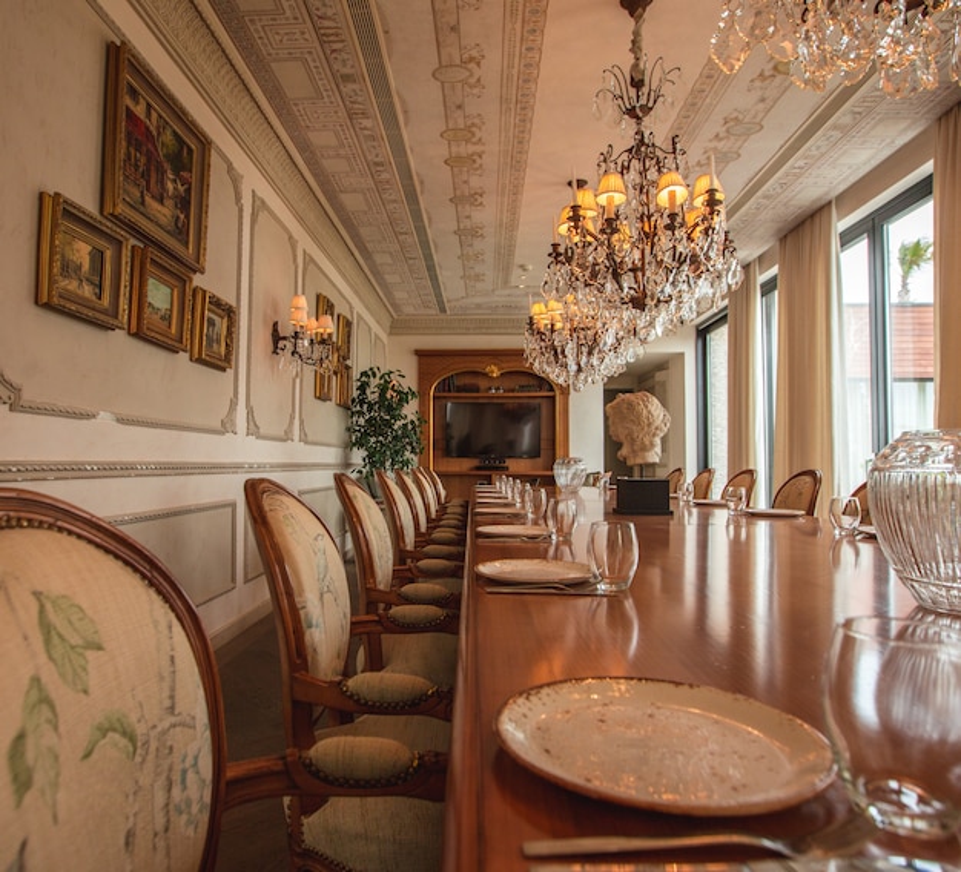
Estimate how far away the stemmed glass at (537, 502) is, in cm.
222.7
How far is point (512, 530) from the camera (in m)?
1.724
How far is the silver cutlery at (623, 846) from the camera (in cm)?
33.5
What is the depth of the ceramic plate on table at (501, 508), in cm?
248.8
